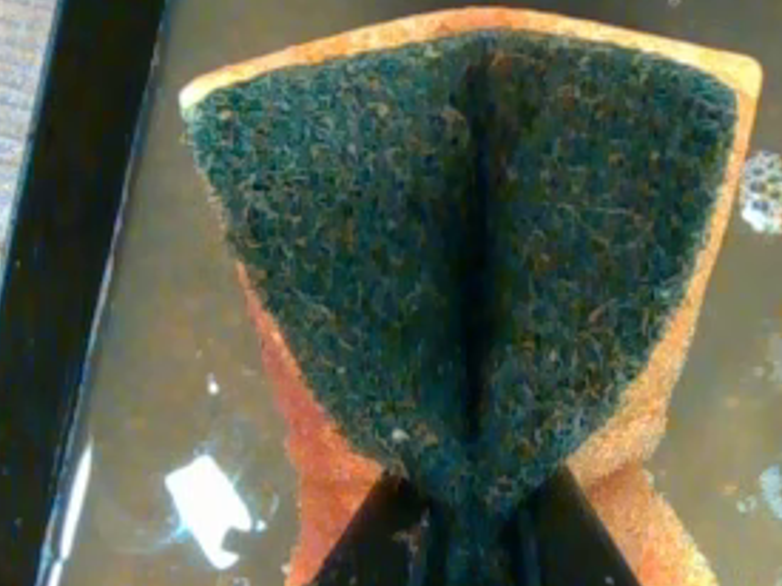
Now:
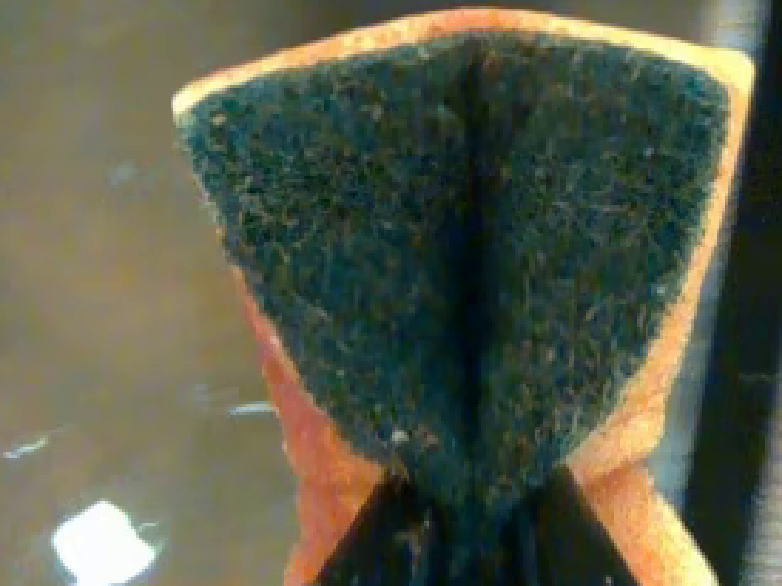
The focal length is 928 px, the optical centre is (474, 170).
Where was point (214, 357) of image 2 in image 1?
hidden
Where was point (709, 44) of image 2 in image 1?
out of view
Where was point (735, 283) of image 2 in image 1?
out of view
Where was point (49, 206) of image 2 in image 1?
hidden
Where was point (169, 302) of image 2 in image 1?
hidden
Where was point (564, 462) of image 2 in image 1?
on the gripper
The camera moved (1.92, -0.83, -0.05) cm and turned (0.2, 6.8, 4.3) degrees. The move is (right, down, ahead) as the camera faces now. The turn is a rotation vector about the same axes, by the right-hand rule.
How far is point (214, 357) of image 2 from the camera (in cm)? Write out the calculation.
In image 1: hidden, so can't triangulate
Estimated depth ≈ 20.2 cm
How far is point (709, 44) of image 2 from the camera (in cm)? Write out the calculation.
In image 1: out of view, so can't triangulate
Estimated depth ≈ 21.8 cm
